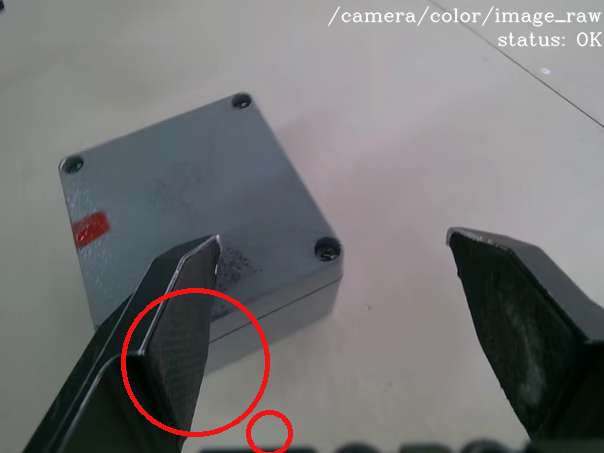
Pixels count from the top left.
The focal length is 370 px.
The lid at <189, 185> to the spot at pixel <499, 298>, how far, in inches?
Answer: 3.3 inches
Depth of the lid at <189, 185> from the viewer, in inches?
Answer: 4.3 inches
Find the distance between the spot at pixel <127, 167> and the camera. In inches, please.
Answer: 4.4 inches
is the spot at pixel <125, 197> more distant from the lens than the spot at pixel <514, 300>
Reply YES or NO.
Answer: YES
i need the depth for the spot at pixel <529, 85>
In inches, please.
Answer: 7.6 inches
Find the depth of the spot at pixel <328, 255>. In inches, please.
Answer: 3.8 inches
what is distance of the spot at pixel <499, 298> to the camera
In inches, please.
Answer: 3.0 inches
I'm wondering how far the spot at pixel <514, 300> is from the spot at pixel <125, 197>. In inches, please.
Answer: 4.0 inches
